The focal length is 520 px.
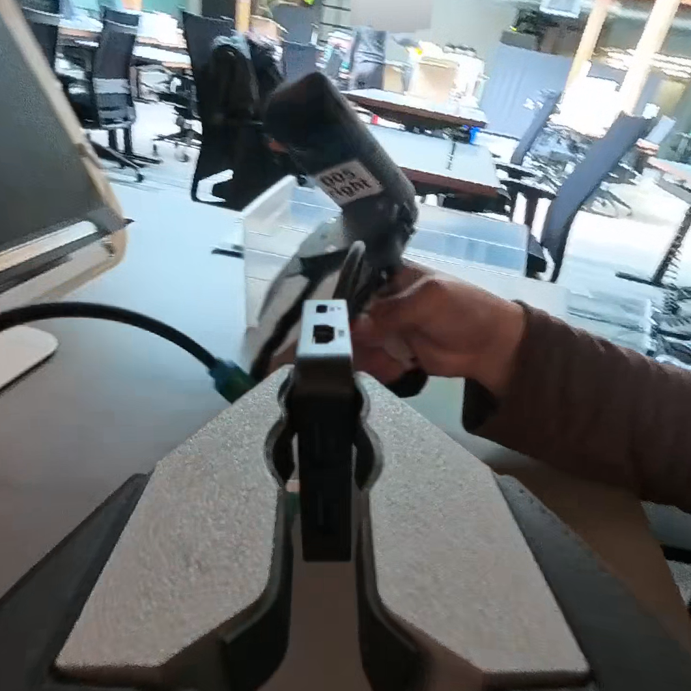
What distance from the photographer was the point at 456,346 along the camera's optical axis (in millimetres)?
361

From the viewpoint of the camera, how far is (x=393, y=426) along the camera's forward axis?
10.7cm

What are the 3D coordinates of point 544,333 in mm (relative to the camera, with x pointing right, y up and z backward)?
(138, 4, -376)

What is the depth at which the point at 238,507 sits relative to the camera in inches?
3.31

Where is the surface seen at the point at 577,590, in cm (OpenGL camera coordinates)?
(3.3, -3.5, -7.0)

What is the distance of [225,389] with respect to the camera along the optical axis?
0.29 metres

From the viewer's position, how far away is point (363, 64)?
14.770ft

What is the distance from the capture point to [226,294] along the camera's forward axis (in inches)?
22.45

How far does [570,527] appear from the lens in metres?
0.34

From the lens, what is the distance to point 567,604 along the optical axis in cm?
6.8

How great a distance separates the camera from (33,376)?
37.6 cm
